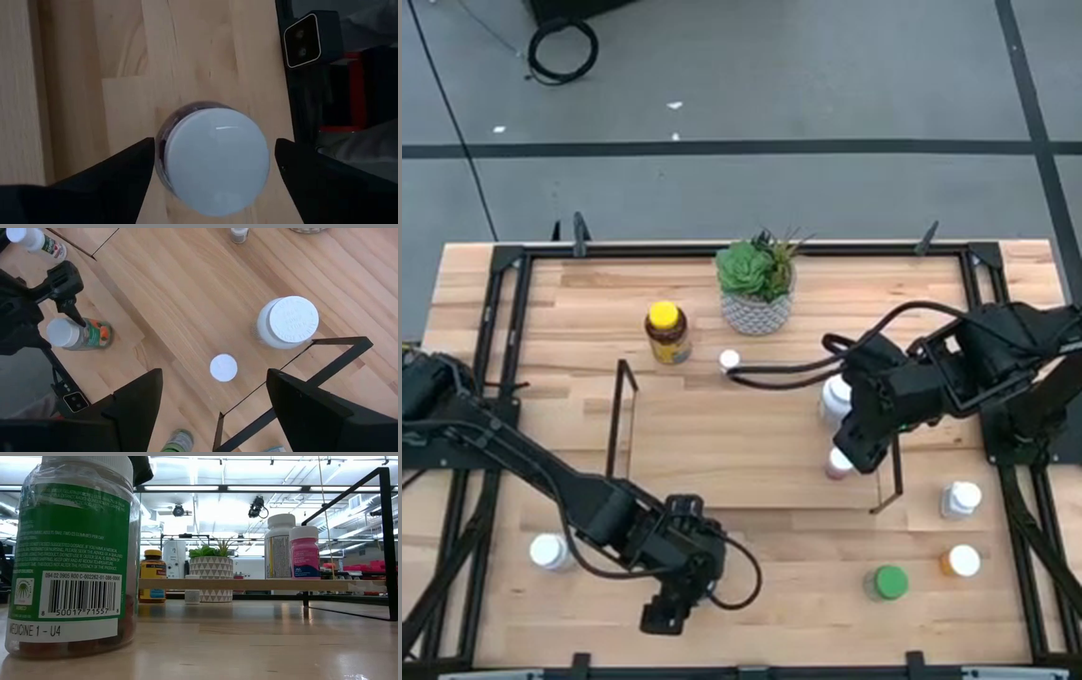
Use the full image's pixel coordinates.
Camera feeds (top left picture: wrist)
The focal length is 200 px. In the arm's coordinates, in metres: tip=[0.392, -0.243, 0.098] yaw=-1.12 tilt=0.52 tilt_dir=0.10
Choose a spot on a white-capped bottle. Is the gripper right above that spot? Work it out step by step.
White-capped bottle: at (213, 163)
Where the gripper would land: (218, 149)
Gap right in the image ≈ -0.008 m
Gap up in the image ≈ -0.006 m
Image right, in the arm's axes = (cos(yaw), sin(yaw)) = (cos(-1.12), sin(-1.12)) = (0.436, -0.900)
Image up, in the arm's axes = (-sin(yaw), cos(yaw)) = (0.900, 0.436)
Move = gap right × image right + gap up × image up = -0.008 × (0.436, -0.900) + (-0.006) × (0.900, 0.436) = (-0.009, 0.005) m
Target = tip + move = (0.392, -0.243) + (-0.009, 0.005) = (0.383, -0.238) m
Distance to move = √((-0.009)² + 0.005²) = 0.010 m
Lined up (within 0.02 m)? 0.010 < 0.02, so yes
